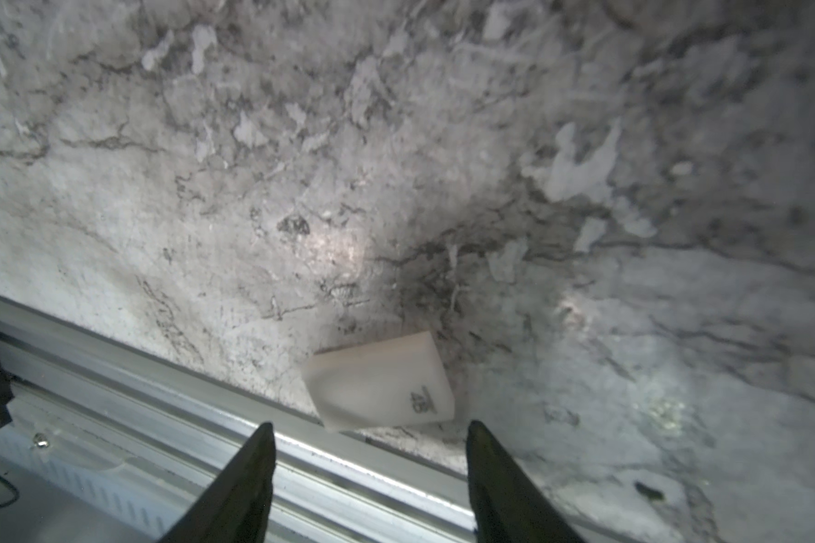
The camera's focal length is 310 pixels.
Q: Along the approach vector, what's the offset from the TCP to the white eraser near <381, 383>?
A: 0.7 centimeters
